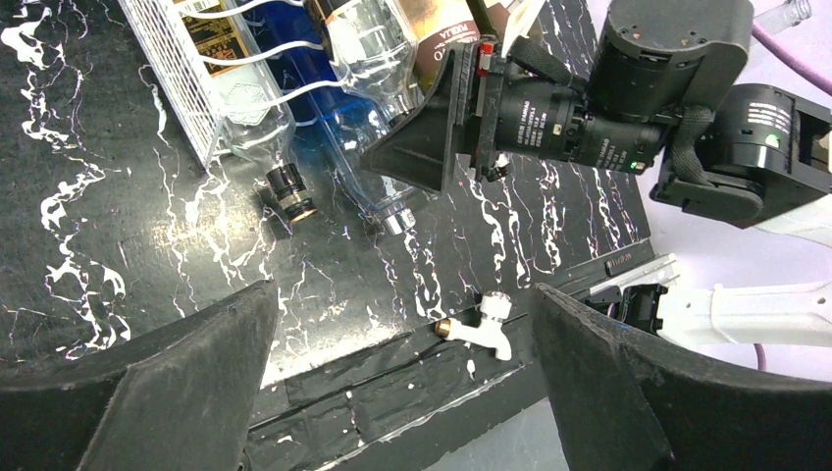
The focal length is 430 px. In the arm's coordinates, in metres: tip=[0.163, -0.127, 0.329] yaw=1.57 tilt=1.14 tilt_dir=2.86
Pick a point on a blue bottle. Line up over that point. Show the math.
Blue bottle: pixel (357, 133)
Going straight down, the gripper lands at: (240, 308)
Error right in the picture ≈ 0.087 m
Error up in the picture ≈ 0.173 m
Picture right, in the arm's axes = (cos(yaw), sin(yaw)) = (cos(1.57), sin(1.57)) = (0.001, 1.000)
Picture up, in the arm's axes = (-sin(yaw), cos(yaw)) = (-1.000, 0.001)
Move = error right × picture right + error up × picture up = 0.087 × (0.001, 1.000) + 0.173 × (-1.000, 0.001) = (-0.173, 0.087) m
Target = tip + move = (0.163, -0.127) + (-0.173, 0.087) = (-0.010, -0.040) m
Length of the move = √((-0.173)² + 0.087²) = 0.194 m
Lined up before moving (within 0.02 m)? 0.194 ≥ 0.02, so no
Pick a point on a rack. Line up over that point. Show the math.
Rack: pixel (171, 60)
Going straight down, the gripper lands at: (240, 308)
Error right in the picture ≈ -0.082 m
Error up in the picture ≈ 0.192 m
Picture right, in the arm's axes = (cos(yaw), sin(yaw)) = (cos(1.57), sin(1.57)) = (0.001, 1.000)
Picture up, in the arm's axes = (-sin(yaw), cos(yaw)) = (-1.000, 0.001)
Move = error right × picture right + error up × picture up = -0.082 × (0.001, 1.000) + 0.192 × (-1.000, 0.001) = (-0.192, -0.082) m
Target = tip + move = (0.163, -0.127) + (-0.192, -0.082) = (-0.029, -0.209) m
Length of the move = √((-0.192)² + (-0.082)²) = 0.209 m
Lined up before moving (within 0.02 m)? 0.209 ≥ 0.02, so no
